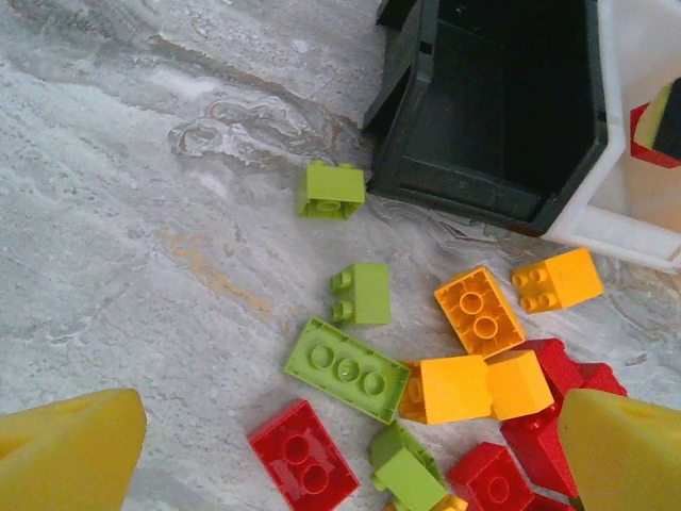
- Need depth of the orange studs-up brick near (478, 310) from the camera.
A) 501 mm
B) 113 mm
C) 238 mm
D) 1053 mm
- C
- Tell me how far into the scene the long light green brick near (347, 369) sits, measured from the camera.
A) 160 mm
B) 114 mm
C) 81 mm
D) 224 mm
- D
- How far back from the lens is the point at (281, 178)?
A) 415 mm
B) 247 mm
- B
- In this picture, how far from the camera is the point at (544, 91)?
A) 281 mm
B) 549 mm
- A
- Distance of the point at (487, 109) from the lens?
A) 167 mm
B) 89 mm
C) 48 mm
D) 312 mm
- D
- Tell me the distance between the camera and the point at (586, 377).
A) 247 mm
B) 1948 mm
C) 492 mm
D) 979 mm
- A
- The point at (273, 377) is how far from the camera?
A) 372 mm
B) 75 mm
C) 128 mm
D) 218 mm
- D
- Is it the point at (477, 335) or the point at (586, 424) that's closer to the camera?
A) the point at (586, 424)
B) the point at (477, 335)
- A
